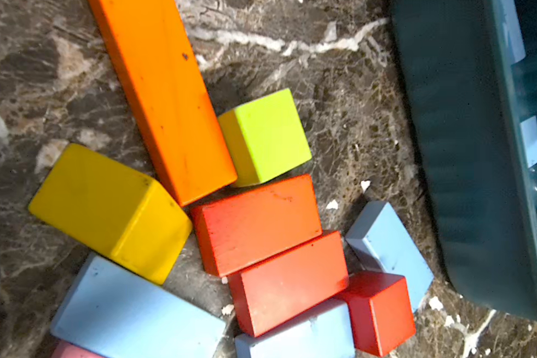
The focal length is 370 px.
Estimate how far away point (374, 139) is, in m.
0.222
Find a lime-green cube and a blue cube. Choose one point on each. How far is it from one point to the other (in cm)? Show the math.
Lime-green cube: at (261, 126), depth ≈ 14.8 cm
Blue cube: at (379, 237), depth ≈ 20.2 cm
Difference in the image plane ≈ 7.9 cm
Depth difference = 20.2 - 14.8 = 5.4 cm
Total distance = sqrt(difference in the image plane^2 + depth difference^2) = sqrt(7.9^2 + 5.4^2) = 9.6 cm
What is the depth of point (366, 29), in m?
0.220
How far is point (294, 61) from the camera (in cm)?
19.3
